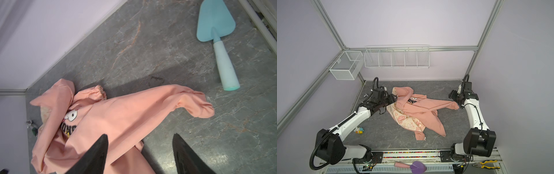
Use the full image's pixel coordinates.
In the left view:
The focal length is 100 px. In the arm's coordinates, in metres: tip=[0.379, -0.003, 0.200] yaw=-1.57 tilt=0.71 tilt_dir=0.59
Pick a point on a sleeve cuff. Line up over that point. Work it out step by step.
Sleeve cuff: at (199, 107)
Going straight down, the gripper lands at: (161, 117)
Offset right in the picture ~ 0.064 m
Offset up in the picture ~ 0.021 m
Picture right, in the arm's axes = (cos(yaw), sin(yaw)) = (cos(-1.57), sin(-1.57)) = (0.001, -1.000)
Picture up, in the arm's axes = (-sin(yaw), cos(yaw)) = (1.000, 0.001)
Move = offset right * picture right + offset up * picture up = 0.064 * (0.001, -1.000) + 0.021 * (1.000, 0.001) = (0.021, -0.064) m
Goal = tip + move = (0.379, -0.003) + (0.021, -0.064) = (0.400, -0.067) m
Length of the move = sqrt(0.021**2 + (-0.064)**2) = 0.067 m
Lined up before the move (within 0.02 m)? 0.067 >= 0.02, so no
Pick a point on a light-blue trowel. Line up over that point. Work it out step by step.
Light-blue trowel: at (217, 37)
Going straight down, the gripper lands at: (161, 117)
Offset right in the picture ~ 0.114 m
Offset up in the picture ~ 0.160 m
Picture right, in the arm's axes = (cos(yaw), sin(yaw)) = (cos(-1.57), sin(-1.57)) = (0.001, -1.000)
Picture up, in the arm's axes = (-sin(yaw), cos(yaw)) = (1.000, 0.001)
Move = offset right * picture right + offset up * picture up = 0.114 * (0.001, -1.000) + 0.160 * (1.000, 0.001) = (0.160, -0.114) m
Goal = tip + move = (0.379, -0.003) + (0.160, -0.114) = (0.539, -0.117) m
Length of the move = sqrt(0.160**2 + (-0.114)**2) = 0.196 m
Lined up before the move (within 0.02 m)? 0.196 >= 0.02, so no
